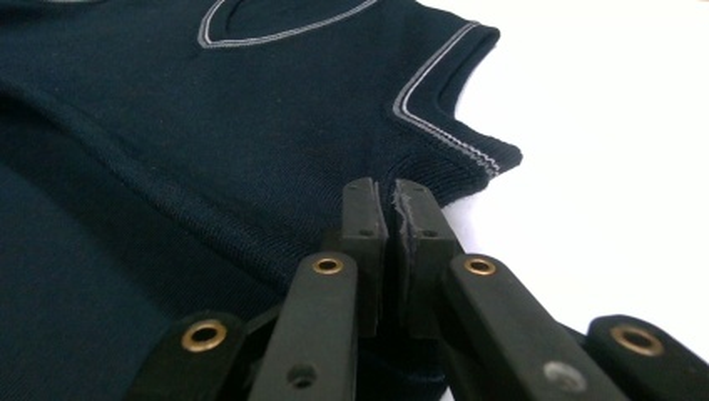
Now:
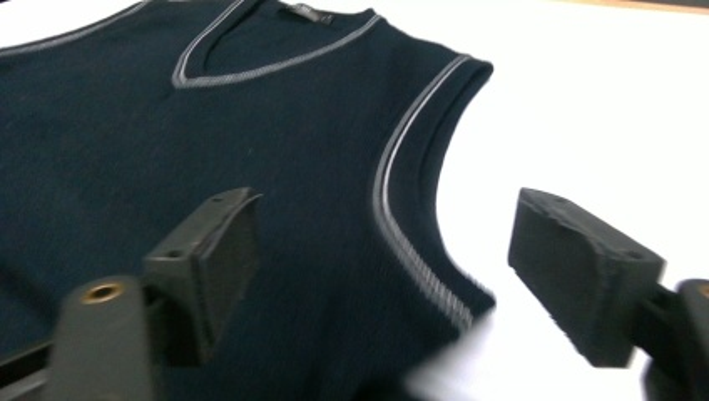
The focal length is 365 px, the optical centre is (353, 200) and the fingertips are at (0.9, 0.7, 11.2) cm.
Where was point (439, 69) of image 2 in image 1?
[449, 35]
